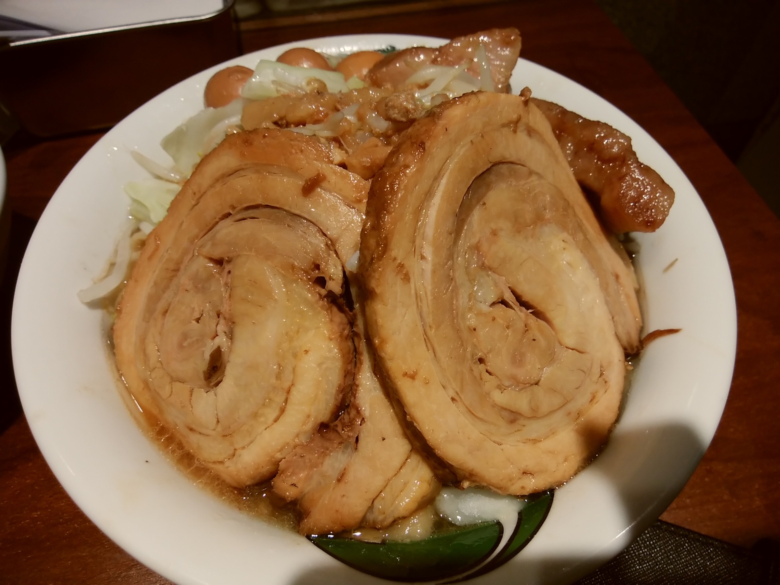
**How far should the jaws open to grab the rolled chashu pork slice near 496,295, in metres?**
0.074 metres

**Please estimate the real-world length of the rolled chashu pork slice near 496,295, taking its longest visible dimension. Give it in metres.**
0.110 metres

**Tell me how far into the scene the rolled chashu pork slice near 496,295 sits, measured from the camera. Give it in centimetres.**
18.3 centimetres

